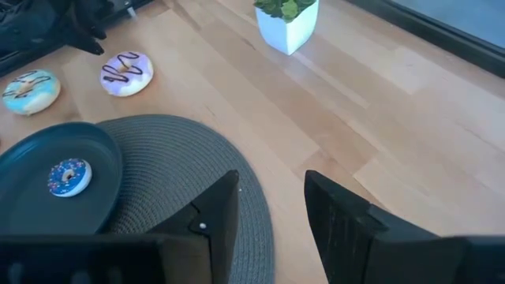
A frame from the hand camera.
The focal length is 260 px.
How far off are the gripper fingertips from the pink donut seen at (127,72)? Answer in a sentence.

The straight-line distance between the gripper tips and the pink donut seen at (127,72) is 37.4 cm.

